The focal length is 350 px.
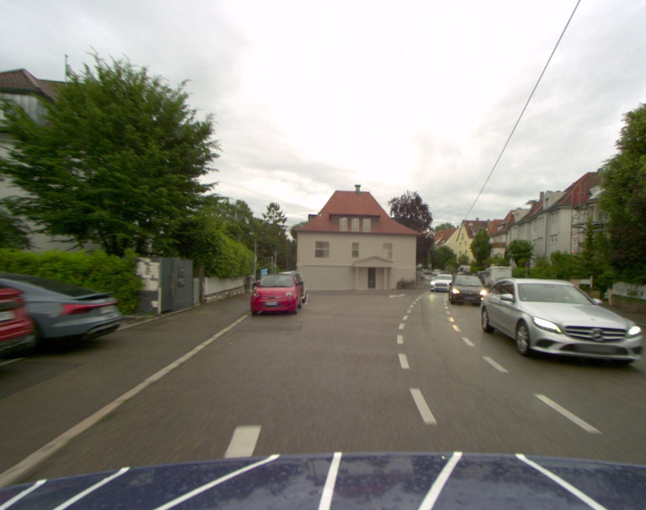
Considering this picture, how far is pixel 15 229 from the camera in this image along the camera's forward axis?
13202 millimetres

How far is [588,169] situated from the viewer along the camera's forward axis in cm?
4679

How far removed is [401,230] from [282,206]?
41.6 m

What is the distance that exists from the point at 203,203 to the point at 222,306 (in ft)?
15.5

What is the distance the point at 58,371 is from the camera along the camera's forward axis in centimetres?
581

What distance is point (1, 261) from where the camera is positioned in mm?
10699

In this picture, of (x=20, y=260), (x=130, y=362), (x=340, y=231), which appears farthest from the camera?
(x=340, y=231)

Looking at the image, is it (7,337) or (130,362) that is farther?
(130,362)

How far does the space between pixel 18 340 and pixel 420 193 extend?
1880 inches

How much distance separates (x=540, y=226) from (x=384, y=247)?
2440cm

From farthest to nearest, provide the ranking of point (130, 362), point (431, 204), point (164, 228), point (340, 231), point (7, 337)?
point (431, 204)
point (340, 231)
point (164, 228)
point (130, 362)
point (7, 337)

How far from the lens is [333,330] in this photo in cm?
996

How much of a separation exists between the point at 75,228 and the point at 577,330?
14.7 metres

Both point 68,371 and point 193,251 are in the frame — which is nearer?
point 68,371

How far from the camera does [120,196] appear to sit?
487 inches

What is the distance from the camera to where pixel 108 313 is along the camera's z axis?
715 centimetres

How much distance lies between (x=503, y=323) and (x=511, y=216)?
7737 cm

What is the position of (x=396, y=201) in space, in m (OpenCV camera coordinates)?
(10.35, -7.38, 49.17)

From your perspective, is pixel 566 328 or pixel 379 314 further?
pixel 379 314

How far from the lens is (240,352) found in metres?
7.44

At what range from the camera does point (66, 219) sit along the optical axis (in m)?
12.1

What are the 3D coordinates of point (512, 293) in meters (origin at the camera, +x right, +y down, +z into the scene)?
(4.16, 0.85, 7.54)

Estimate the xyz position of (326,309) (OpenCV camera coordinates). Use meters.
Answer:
(0.22, 2.40, 15.34)
